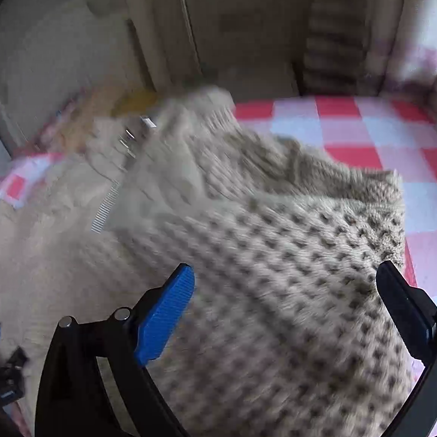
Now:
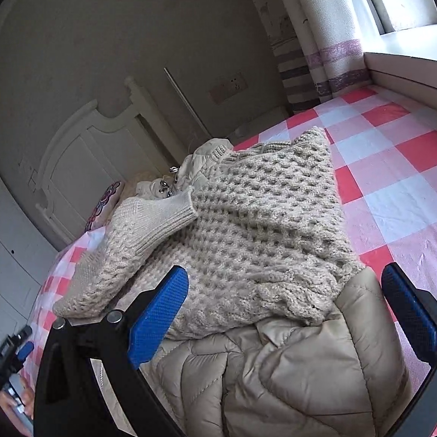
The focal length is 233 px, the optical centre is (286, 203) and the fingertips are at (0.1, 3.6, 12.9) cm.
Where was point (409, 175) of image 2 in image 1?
out of view
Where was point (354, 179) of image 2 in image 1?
[412, 267]
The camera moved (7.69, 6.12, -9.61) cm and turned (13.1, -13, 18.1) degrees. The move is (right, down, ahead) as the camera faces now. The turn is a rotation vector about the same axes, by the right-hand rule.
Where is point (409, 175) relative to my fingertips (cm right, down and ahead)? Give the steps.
Same point in image 1: out of view, so can't triangulate
Estimated depth ≈ 18.1 cm
Right of the camera ≈ 10.7 cm
Down from the camera ≈ -2.4 cm
From the fingertips = (right, down, depth) - fingertips = (10.7, -2.4, 18.1) - (0.1, 3.6, 12.9) = (10.6, -6.0, 5.2) cm
Between the fingers? no
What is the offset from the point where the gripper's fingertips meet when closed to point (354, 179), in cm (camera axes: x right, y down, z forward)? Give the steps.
Same point in image 1: (412, 267)
Lens distortion: too large to triangulate
Estimated depth ≈ 21.0 cm
Right of the camera ≈ 6.3 cm
Down from the camera ≈ -2.2 cm
From the fingertips = (right, down, depth) - fingertips = (6.3, -2.2, 21.0) - (0.1, 3.6, 12.9) = (6.2, -5.8, 8.1) cm
Between the fingers? no
